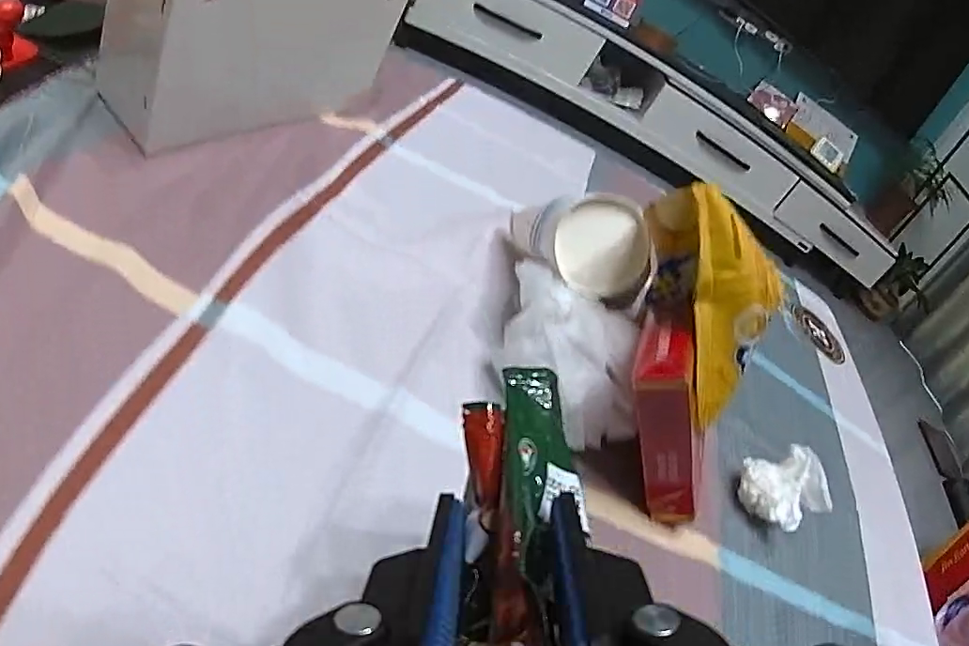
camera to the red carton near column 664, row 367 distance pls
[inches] About 8.9in.
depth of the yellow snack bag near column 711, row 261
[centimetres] About 22.4cm.
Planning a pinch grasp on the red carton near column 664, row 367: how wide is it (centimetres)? About 2.4cm.
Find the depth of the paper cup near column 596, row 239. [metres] About 0.280m.
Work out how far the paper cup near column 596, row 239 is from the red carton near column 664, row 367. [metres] About 0.085m.
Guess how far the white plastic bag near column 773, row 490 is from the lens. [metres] About 0.293m.
